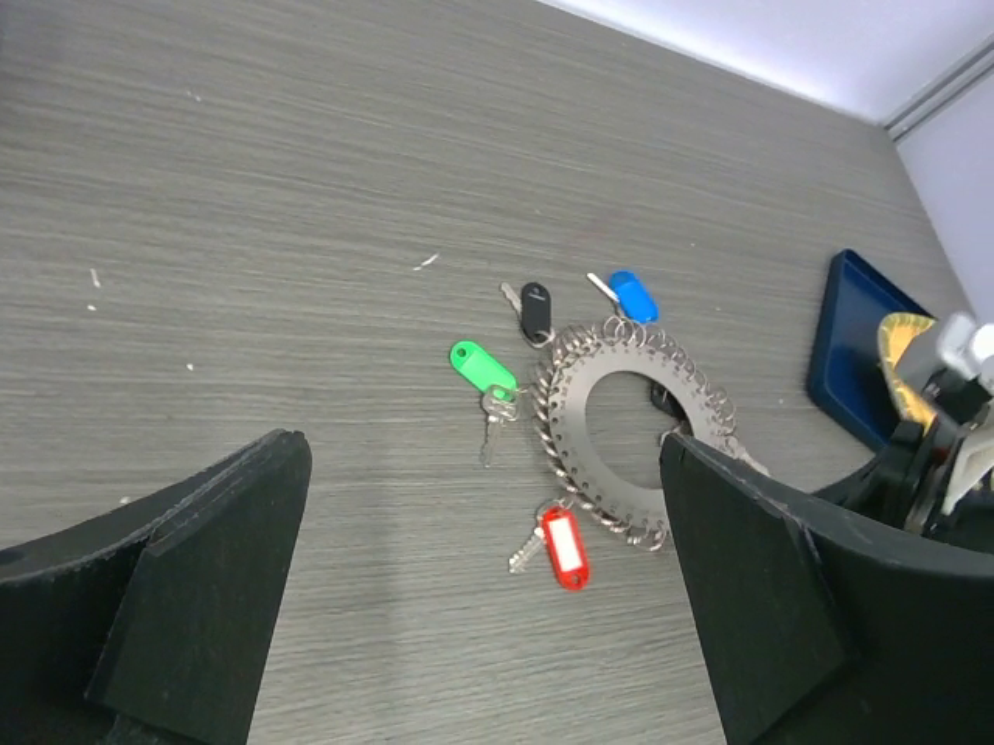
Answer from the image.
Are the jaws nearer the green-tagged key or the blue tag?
green-tagged key

